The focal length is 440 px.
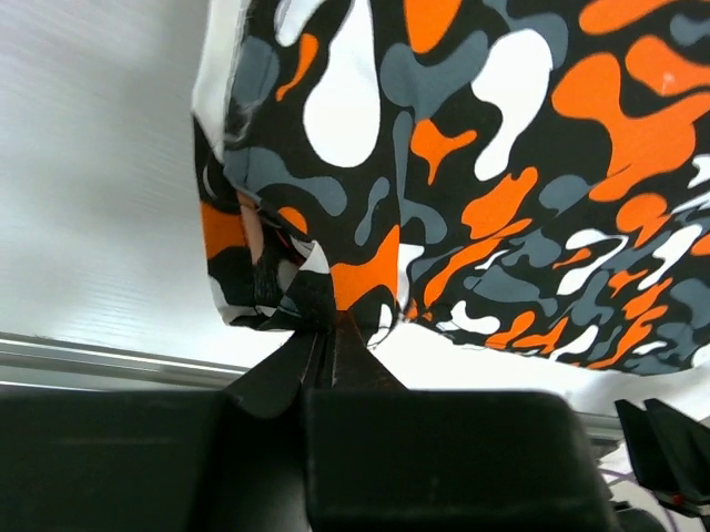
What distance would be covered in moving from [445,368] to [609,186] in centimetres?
16.8

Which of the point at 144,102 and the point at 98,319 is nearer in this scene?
the point at 144,102

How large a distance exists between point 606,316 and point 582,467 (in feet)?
1.151

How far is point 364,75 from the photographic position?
141mm

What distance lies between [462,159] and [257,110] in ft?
0.323

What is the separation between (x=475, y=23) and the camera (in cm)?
15.2

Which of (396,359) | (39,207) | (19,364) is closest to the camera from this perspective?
(39,207)

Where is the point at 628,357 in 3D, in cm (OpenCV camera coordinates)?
(25.4, 8.1, 38.4)

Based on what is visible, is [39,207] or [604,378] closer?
[39,207]

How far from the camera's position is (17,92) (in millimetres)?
134

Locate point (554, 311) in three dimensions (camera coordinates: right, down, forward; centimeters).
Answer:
(14.7, 3.1, 30.3)

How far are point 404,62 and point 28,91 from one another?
0.122 meters

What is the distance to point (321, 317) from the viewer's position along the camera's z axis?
0.413 feet

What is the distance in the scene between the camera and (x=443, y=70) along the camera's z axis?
0.160 m

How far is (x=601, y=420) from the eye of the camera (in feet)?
1.666

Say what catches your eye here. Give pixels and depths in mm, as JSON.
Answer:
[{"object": "shorts", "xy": [499, 165], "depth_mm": 199}]

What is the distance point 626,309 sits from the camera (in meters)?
0.327

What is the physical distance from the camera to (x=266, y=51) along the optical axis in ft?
0.414
